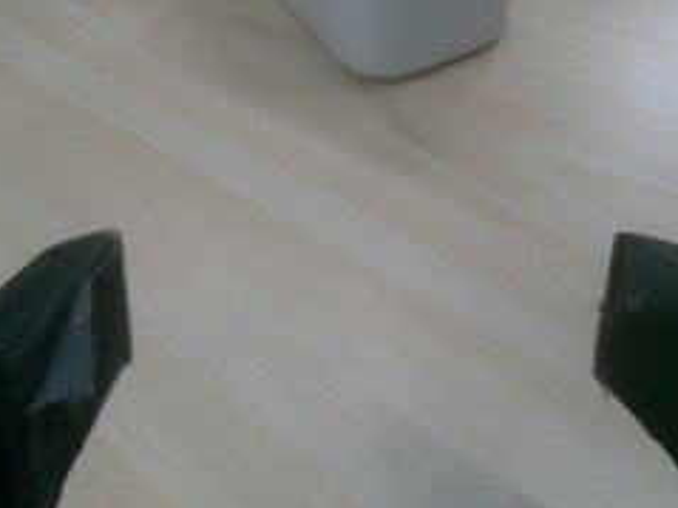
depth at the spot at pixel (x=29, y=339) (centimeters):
6.7
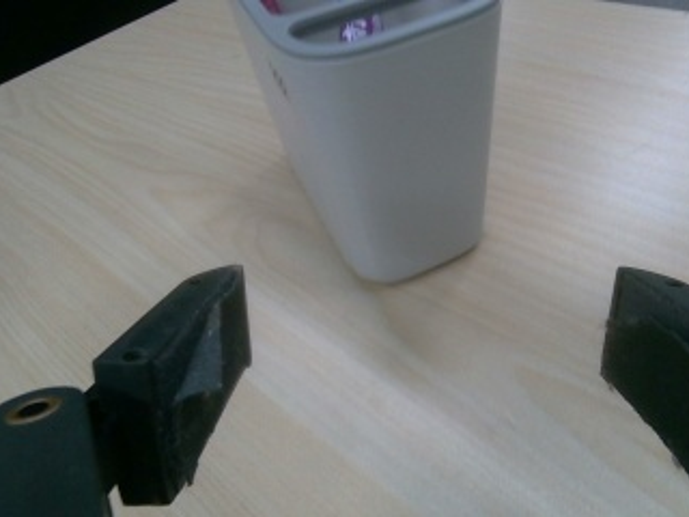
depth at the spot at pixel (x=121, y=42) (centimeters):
48.3
